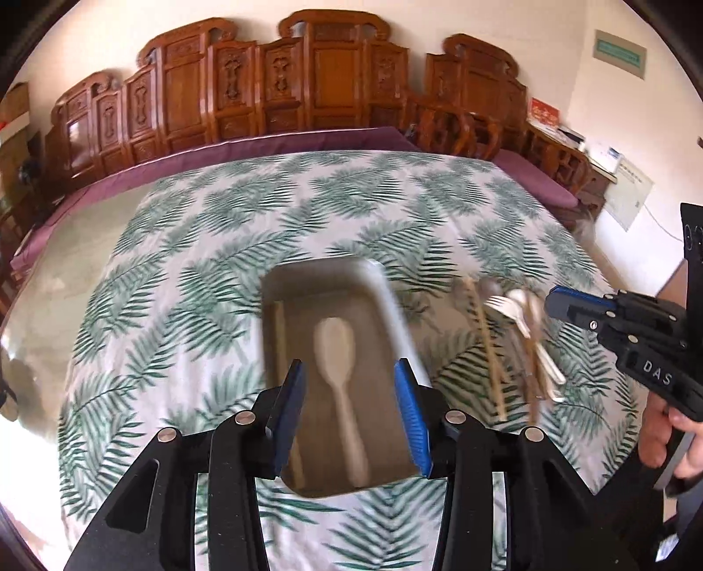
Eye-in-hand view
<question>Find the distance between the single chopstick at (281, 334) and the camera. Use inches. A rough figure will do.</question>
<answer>10 in</answer>
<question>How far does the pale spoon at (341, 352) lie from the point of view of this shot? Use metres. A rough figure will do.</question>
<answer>0.24 m</answer>
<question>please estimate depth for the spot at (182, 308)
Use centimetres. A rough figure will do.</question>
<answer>28 cm</answer>
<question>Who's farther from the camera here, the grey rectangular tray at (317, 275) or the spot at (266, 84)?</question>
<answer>the spot at (266, 84)</answer>
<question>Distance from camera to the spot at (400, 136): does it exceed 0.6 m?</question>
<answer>yes</answer>
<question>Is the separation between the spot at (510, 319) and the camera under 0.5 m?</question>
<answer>yes</answer>
